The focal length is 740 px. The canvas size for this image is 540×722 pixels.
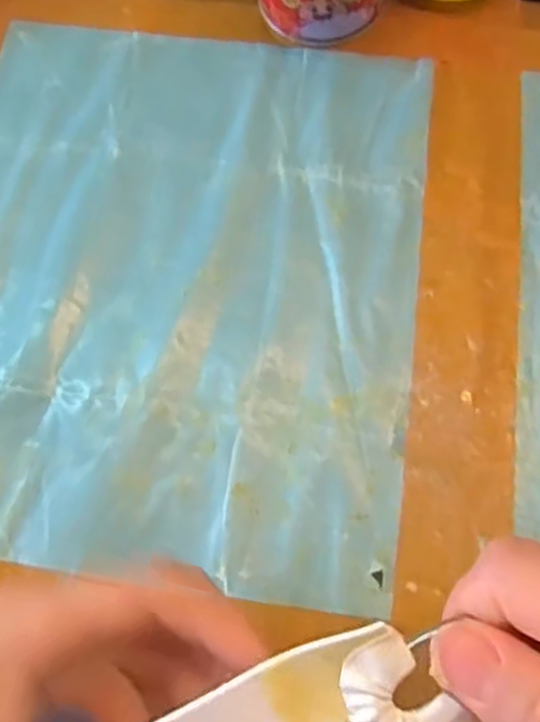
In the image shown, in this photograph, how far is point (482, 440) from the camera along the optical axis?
0.964 ft

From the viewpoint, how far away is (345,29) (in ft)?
1.100

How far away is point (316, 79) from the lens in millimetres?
341

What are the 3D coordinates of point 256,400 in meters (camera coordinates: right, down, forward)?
(-0.005, 0.015, 0.303)

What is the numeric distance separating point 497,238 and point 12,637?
23.7cm

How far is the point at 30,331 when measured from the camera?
1.031 ft

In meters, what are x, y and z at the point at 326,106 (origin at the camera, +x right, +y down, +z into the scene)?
(0.026, -0.118, 0.337)

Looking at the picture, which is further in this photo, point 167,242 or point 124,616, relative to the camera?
point 167,242

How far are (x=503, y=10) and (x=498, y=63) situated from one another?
30 millimetres

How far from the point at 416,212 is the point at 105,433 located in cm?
16.2

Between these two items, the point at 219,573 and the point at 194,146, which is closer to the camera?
the point at 219,573

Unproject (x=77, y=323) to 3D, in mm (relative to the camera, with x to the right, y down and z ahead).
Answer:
(-82, -16, 313)

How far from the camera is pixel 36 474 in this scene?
0.300 m

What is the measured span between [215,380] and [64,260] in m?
0.088

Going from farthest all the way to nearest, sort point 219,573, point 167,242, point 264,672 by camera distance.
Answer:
point 167,242 > point 219,573 > point 264,672

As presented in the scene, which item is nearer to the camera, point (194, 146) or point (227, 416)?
point (227, 416)

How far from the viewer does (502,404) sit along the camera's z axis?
29.9 centimetres

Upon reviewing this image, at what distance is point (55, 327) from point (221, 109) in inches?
5.00

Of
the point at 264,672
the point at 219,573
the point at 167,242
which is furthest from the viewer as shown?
the point at 167,242

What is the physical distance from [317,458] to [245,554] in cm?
4.5

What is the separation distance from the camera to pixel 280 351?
1.010 ft

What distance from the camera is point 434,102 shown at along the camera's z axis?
0.335 metres

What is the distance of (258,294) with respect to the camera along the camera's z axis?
0.314 meters
